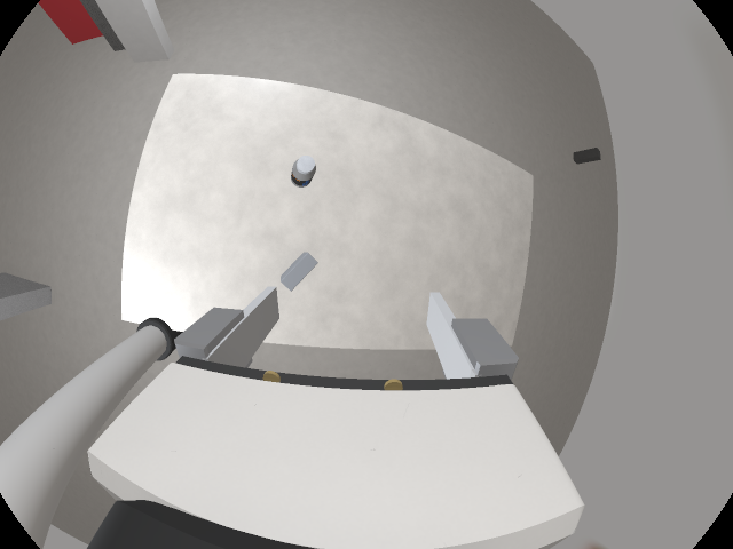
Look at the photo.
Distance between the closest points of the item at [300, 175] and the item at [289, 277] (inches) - 5.0 inches
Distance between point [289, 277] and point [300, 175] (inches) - 6.9 inches
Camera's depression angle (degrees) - 71°
